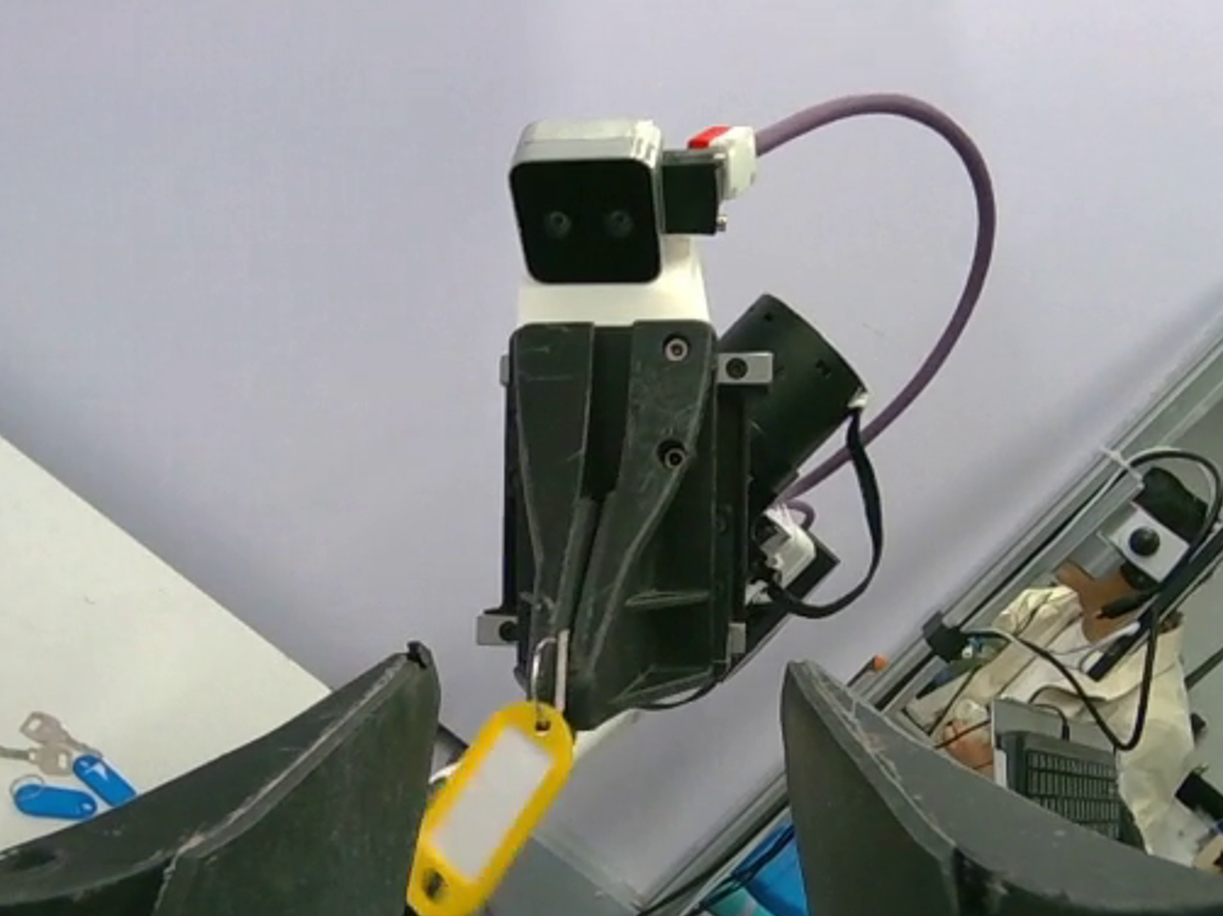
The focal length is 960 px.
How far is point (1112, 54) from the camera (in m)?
0.708
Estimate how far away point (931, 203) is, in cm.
75.2
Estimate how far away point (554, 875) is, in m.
0.896
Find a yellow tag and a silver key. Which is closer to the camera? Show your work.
Yellow tag: at (498, 797), depth ≈ 19.1 cm
Silver key: at (52, 761), depth ≈ 61.8 cm
Comparison: 19.1 < 61.8
Closer to the camera: yellow tag
